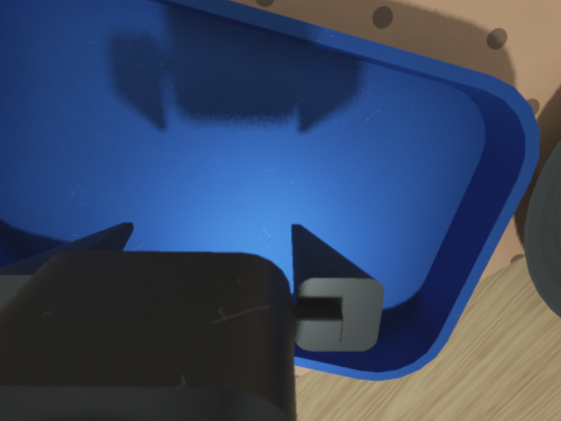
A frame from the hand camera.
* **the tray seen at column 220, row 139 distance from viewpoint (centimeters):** 19.6
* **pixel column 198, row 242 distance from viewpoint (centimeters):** 21.9
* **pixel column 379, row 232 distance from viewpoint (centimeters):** 21.6
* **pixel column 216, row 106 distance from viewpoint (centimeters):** 18.9
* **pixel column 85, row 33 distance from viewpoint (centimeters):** 17.6
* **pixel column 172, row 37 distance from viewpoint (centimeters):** 17.7
